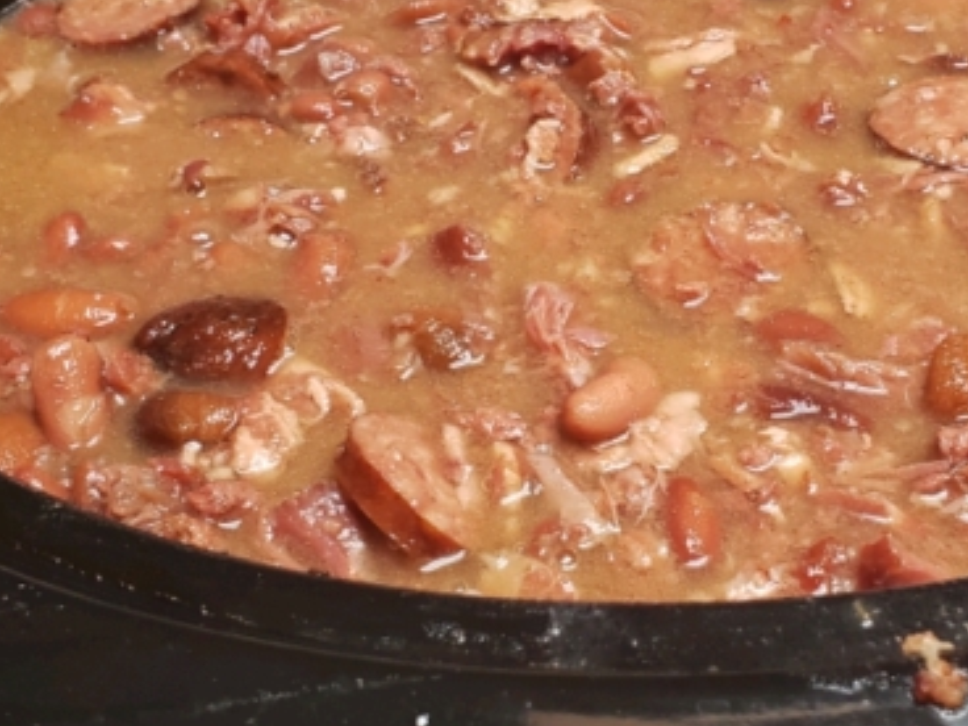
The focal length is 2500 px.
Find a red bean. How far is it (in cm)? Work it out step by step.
Pixel: (188, 416)
Edge pixels: (138, 419), (240, 414)
Size in pixels = √((240 - 138)² + (419 - 414)²) = 102 px
True size ≈ 1.7 cm
Depth = focal length · true size / size in pixels = 2500 · 1.7 / 102 = 41.7 cm
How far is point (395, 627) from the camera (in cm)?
33.3
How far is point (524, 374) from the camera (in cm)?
42.5
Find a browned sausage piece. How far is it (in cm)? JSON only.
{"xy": [958, 124], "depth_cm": 47.6}
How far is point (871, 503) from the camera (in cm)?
40.4
